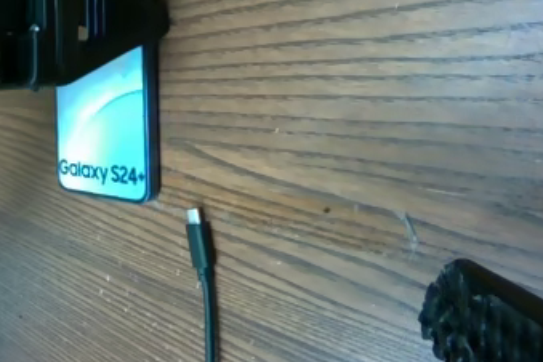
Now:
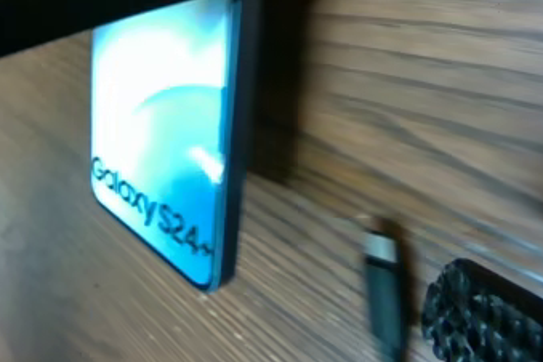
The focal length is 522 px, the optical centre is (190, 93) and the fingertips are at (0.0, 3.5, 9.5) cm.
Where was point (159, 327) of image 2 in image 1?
[71, 329]
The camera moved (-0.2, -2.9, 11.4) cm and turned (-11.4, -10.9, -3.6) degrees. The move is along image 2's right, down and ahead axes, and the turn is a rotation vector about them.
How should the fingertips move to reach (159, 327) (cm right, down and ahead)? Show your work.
Same point in image 1: (71, 329)
Lens distortion: small
Without the rotation = (71, 329) rotated by (11.4, 10.9, 3.6) degrees = (167, 204)
Disparity in y = 204 - 327 = -123 px
Pixels from centre = 204 - 93 = 111 px
Depth = (focal length * move down - pixels from centre * move ahead) / disparity = (522 * (-2.9) - 111 * 11.4) / (-123) = (-1513.8 - 1265.4) / (-123) = -2779.2 / (-123) = 22.6 cm
Right of the camera = (x - centre x) * depth / focal length = (159 - 190) * 22.6 / 522 = -1.3 cm
Down from the camera = (y - centre y) * depth / focal length = (327 - 93) * 22.6 / 522 = 10.1 cm
Offset = (right, down, depth) - fingertips = (-1.3, 10.1, 22.6) - (0.0, 3.5, 9.5) = (-1.3, 6.6, 13.1) cm
If I closed now, would that point be between the fingertips? no
